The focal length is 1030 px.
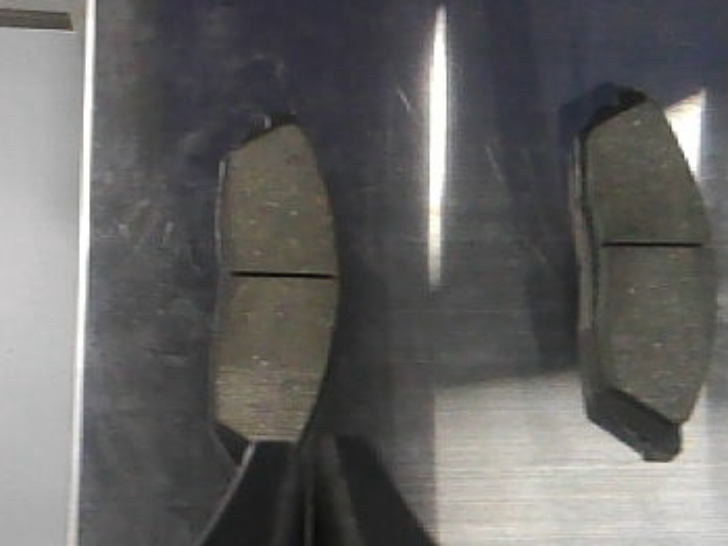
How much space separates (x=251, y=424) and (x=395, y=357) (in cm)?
4.7

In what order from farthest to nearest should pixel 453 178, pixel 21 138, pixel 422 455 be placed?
1. pixel 21 138
2. pixel 453 178
3. pixel 422 455

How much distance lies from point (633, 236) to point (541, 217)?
0.089 ft

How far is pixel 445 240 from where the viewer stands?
1.020ft

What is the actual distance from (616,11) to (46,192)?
0.83m

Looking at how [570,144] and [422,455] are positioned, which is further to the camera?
[570,144]

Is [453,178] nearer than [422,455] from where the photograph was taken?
No

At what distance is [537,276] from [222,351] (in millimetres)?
97

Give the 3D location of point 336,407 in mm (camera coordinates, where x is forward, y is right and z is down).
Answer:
(293, -8, 38)

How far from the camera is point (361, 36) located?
33.0cm

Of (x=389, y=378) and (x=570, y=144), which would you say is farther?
(x=570, y=144)

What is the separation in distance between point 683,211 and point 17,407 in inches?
33.36

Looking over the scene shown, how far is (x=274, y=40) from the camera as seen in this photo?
0.33 m

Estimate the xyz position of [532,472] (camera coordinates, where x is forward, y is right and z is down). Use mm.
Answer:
(292, 47, 56)

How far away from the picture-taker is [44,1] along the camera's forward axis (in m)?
0.86

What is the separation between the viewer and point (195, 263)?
300 mm

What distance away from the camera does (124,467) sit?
0.28m

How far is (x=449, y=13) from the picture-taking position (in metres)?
0.34

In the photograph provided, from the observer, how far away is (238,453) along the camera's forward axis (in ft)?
0.92

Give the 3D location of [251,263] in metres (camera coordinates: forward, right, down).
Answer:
(0.295, -0.033, -0.003)

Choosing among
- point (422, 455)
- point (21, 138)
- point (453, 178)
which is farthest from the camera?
point (21, 138)

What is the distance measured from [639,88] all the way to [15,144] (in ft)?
2.78

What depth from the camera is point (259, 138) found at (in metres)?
0.31
